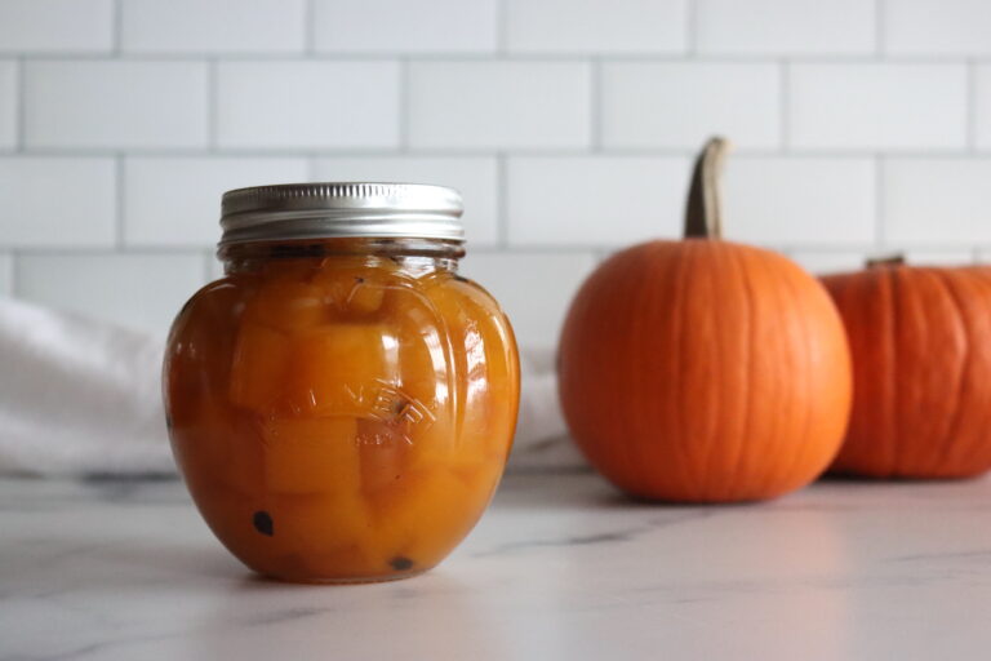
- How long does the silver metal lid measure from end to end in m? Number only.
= 0.07
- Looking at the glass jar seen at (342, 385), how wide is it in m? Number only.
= 0.11
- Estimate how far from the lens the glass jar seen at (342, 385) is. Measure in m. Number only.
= 0.55
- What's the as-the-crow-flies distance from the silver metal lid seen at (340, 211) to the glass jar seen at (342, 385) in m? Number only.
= 0.05
